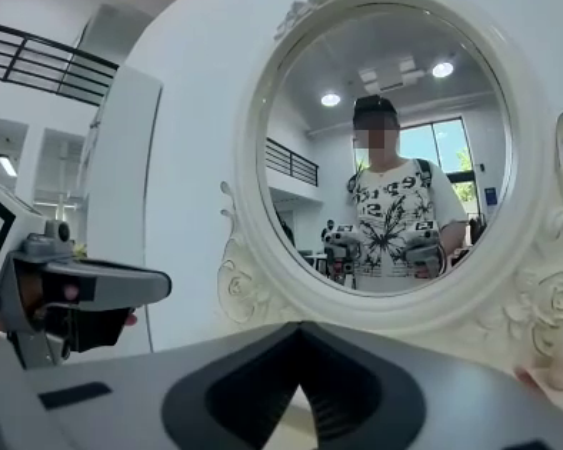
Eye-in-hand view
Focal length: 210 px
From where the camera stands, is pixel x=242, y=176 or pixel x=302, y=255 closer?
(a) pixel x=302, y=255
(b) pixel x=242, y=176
(a) pixel x=302, y=255
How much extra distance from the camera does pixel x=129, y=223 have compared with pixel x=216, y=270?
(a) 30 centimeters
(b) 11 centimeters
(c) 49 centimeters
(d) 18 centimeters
(a) 30 centimeters
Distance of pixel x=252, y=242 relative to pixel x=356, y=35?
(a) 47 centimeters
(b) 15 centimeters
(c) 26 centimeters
(a) 47 centimeters
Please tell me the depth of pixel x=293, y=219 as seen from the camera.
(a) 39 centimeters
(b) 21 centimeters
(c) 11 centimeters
(a) 39 centimeters
